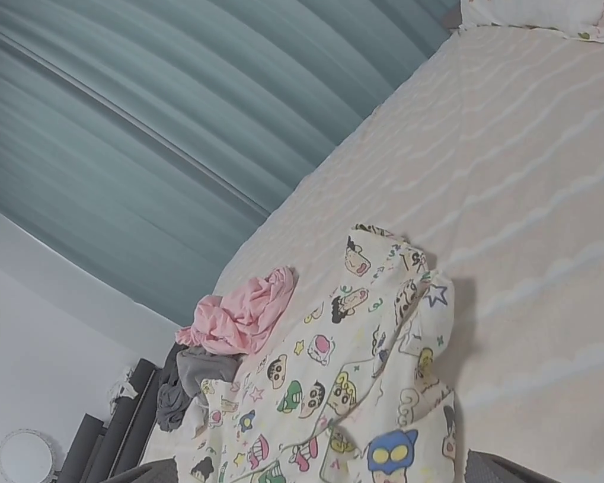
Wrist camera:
Q: How far away from the viewer does the spot at x=326, y=101 sit? (Unit: inches)
A: 57.5 inches
Q: Check whether the distance from the camera to the spot at x=100, y=394 exceeds 200 inches.
A: no
Q: How far is the spot at x=308, y=226 from me, looking through this camera? (Unit: inches)
A: 34.3 inches
Q: Find the real distance, not the image one, between the spot at x=308, y=226 and the spot at x=100, y=394. (Unit: inches)
A: 97.6 inches
Q: Is the spot at x=232, y=399 nearer than 32 inches to the camera or not?
A: yes
Q: Estimate how far from the lens the spot at x=273, y=238 is. (Unit: inches)
A: 45.6 inches
Q: From the camera's point of view, which is nearer: the spot at x=242, y=418 or the spot at x=245, y=274?
A: the spot at x=242, y=418
